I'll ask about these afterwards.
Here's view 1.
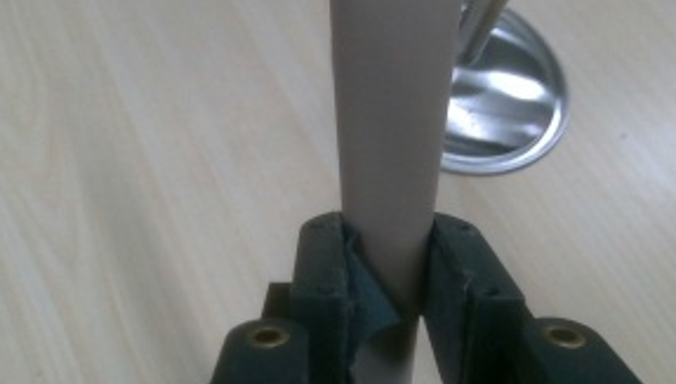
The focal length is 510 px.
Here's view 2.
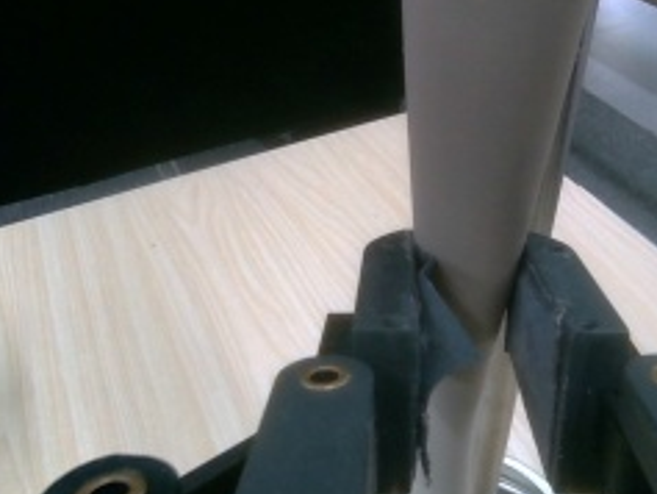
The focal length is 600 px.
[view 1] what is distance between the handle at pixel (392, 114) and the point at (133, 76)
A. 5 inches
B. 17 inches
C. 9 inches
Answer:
C
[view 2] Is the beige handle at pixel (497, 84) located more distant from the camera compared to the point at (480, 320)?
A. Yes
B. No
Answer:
B
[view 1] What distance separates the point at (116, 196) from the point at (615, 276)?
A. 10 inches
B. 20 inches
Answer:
A
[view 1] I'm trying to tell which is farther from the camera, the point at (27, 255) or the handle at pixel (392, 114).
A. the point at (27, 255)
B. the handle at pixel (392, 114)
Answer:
A
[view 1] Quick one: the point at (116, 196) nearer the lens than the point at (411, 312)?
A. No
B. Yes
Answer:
A
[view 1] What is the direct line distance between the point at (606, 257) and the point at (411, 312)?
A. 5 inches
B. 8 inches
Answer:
B
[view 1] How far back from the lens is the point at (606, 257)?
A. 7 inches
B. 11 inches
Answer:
B
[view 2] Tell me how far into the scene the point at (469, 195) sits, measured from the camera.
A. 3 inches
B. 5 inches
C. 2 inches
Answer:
A
